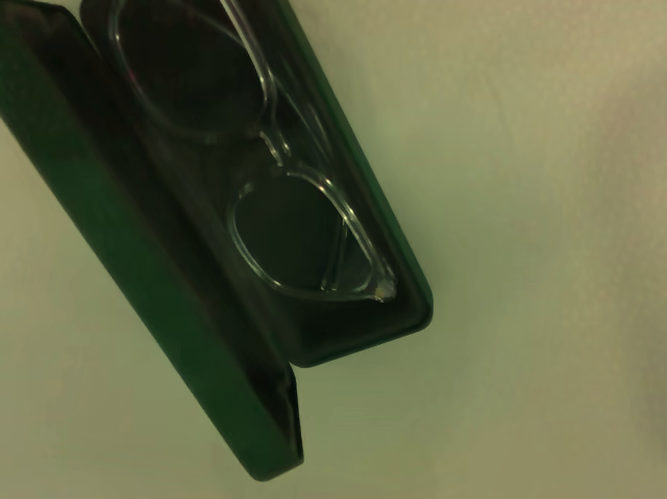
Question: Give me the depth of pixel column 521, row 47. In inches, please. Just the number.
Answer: 8.5

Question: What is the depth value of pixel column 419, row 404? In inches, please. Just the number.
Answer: 11.4

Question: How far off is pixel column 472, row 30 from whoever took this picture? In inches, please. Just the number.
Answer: 8.5

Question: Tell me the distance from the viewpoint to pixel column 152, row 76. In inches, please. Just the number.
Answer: 8.8

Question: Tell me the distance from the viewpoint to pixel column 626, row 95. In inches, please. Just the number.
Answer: 8.6

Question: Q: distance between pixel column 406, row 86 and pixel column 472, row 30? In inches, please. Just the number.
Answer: 1.1

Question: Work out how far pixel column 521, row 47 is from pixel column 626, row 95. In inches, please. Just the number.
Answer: 1.6

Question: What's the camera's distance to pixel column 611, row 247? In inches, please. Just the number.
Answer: 9.5

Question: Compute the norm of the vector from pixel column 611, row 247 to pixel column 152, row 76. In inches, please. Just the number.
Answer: 7.1

